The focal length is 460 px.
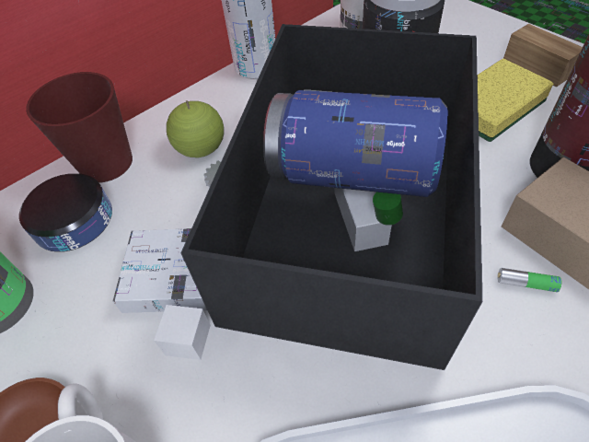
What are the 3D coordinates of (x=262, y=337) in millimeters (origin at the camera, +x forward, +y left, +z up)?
(404, 28, -103)

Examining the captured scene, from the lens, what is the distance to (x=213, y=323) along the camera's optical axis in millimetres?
407

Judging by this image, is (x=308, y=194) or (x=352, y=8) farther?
(x=352, y=8)

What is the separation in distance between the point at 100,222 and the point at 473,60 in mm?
403

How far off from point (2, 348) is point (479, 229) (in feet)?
1.367

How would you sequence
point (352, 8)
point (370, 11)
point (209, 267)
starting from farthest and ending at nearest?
point (352, 8) > point (370, 11) > point (209, 267)

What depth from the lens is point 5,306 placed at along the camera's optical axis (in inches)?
16.13

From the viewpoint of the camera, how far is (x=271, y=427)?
357mm

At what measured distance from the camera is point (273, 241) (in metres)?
0.462

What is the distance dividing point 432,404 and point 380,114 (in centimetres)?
22.4

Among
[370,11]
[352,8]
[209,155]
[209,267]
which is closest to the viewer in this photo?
[209,267]

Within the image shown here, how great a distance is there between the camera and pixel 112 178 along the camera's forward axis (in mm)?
532

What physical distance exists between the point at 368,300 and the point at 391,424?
111 mm

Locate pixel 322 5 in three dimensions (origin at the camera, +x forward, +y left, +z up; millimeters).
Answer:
(959, -59, 450)

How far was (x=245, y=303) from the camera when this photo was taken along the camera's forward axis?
1.178ft

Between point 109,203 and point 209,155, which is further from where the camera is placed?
point 209,155

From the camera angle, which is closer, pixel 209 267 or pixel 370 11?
pixel 209 267

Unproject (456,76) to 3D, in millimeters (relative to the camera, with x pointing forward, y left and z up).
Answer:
(492, -174, 155)

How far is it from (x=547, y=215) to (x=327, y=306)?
0.222 meters

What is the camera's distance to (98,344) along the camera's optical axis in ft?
1.342

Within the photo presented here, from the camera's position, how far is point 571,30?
1827 mm

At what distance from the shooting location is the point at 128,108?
781mm

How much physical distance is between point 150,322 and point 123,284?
1.66 inches
